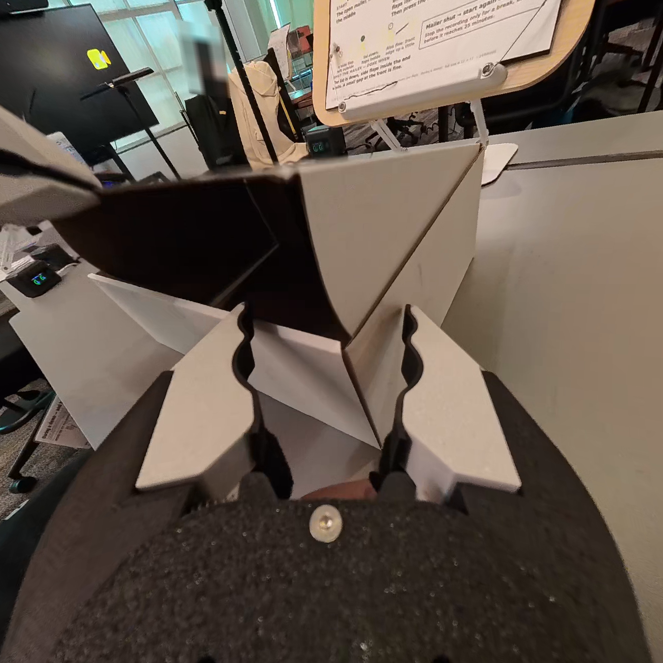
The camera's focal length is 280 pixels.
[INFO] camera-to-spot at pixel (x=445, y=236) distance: 19.6 cm
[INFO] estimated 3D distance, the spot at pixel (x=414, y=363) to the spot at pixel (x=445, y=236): 13.4 cm
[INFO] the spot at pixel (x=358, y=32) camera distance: 38.3 cm
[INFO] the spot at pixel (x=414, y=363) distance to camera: 10.0 cm
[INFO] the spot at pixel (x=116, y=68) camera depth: 291.1 cm
